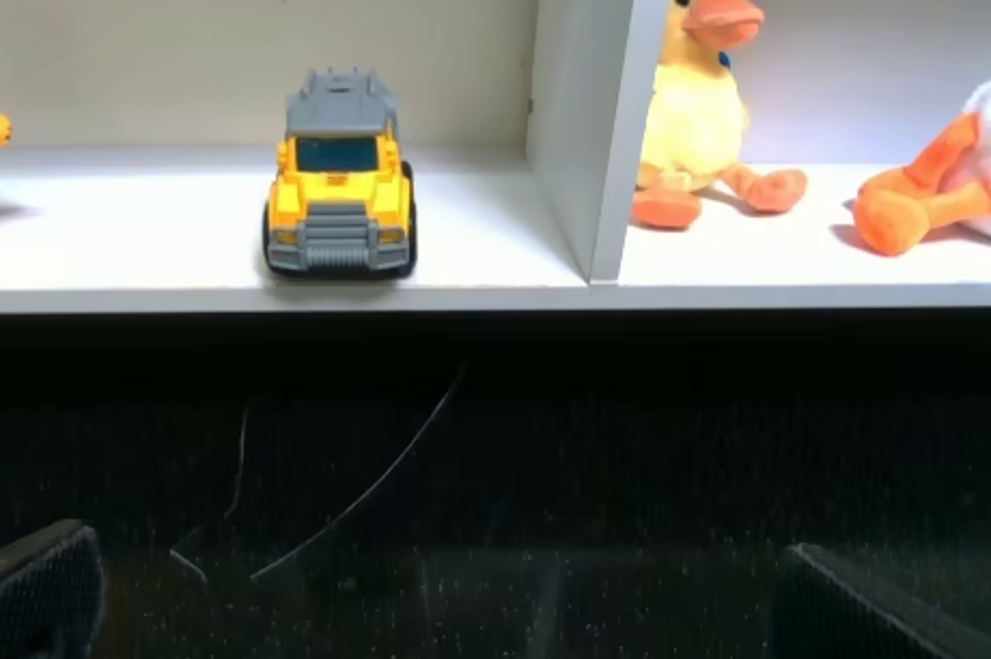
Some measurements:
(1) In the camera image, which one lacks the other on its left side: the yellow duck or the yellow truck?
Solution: The yellow truck
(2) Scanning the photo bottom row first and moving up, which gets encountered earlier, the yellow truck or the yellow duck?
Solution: The yellow truck
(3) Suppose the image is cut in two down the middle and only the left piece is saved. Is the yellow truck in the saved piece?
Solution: Yes
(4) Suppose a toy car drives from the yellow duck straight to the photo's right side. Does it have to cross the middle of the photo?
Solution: No
